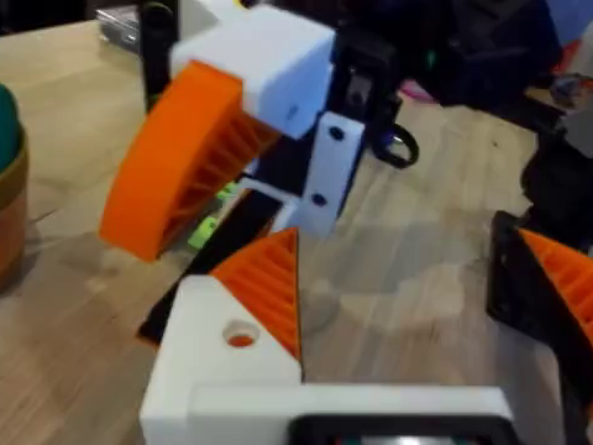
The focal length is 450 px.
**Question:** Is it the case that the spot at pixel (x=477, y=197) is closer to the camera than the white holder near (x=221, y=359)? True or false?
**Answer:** false

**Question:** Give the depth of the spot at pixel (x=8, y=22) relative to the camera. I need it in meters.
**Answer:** roughly 2.360 meters

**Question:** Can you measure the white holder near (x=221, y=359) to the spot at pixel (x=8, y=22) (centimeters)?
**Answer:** roughly 290.9 centimeters

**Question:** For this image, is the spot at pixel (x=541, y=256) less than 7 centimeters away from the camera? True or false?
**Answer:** false

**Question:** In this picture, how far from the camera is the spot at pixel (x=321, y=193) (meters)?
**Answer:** roughly 0.210 meters

